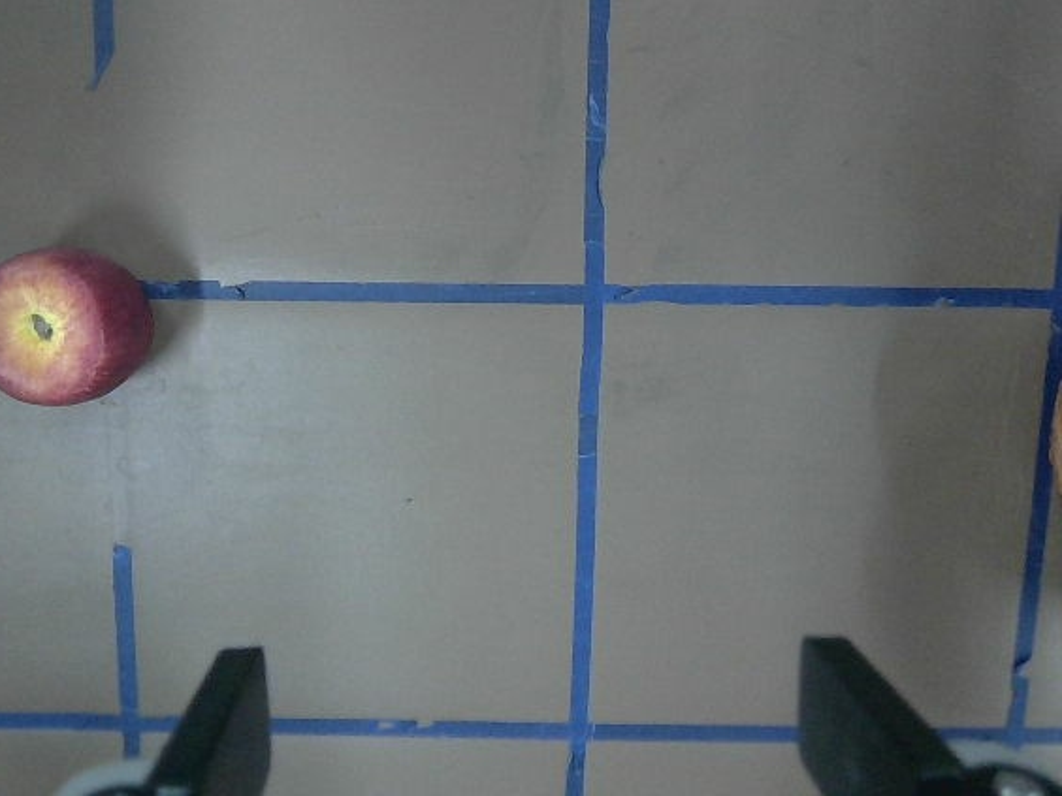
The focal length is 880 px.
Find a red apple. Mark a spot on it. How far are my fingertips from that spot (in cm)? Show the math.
Where the fingertips would meet: at (527, 659), depth ≈ 16.0 cm
Red apple: at (59, 317), depth ≈ 38.5 cm
Ahead = object depth - fingertip depth = 38.5 - 16.0 = 22.5 cm
Right of the fingertips ≈ -18.9 cm
Down from the fingertips ≈ -7.0 cm
Straight-line distance = √(ahead² + right² + down²) = √(22.5² + (-18.9)² + (-7.0)²) = 30.2 cm
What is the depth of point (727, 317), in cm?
44.4
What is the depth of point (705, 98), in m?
0.429
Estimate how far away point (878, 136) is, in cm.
43.0
